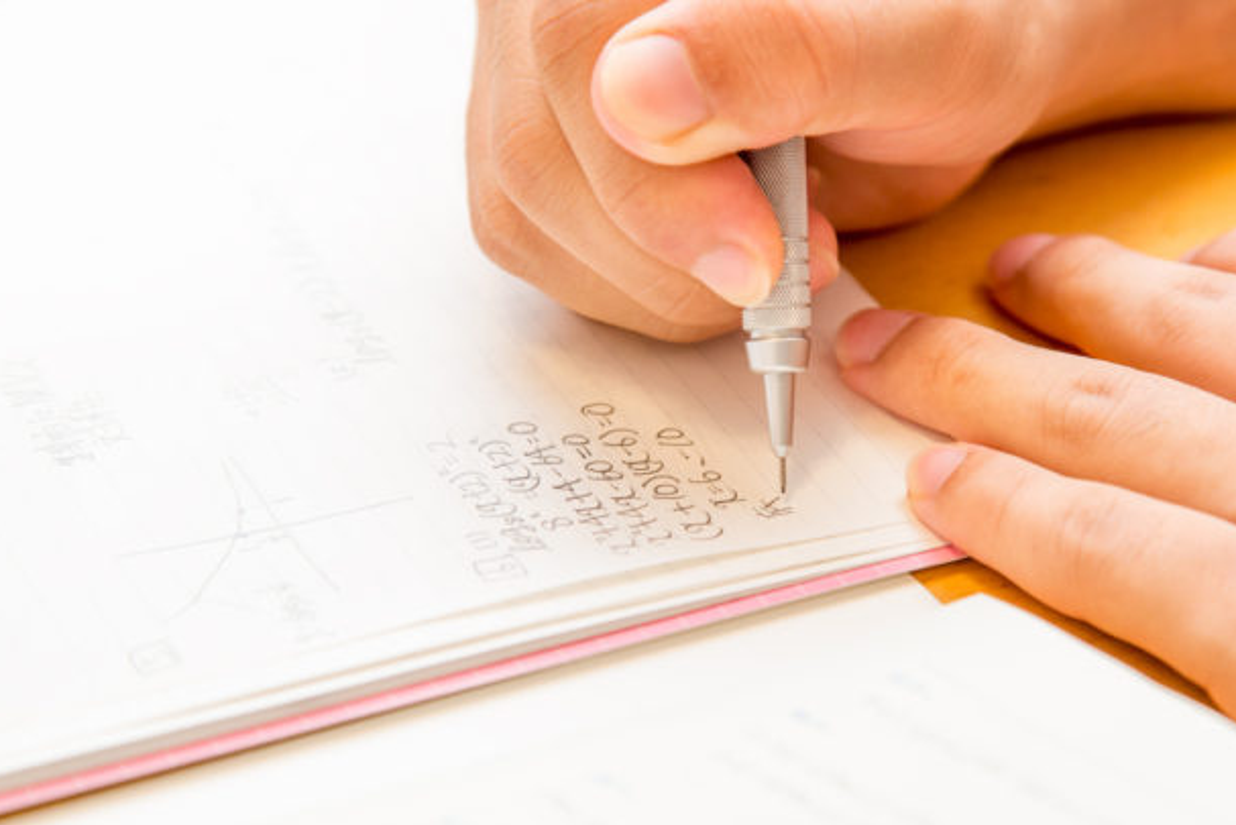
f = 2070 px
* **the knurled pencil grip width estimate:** 0.4 in
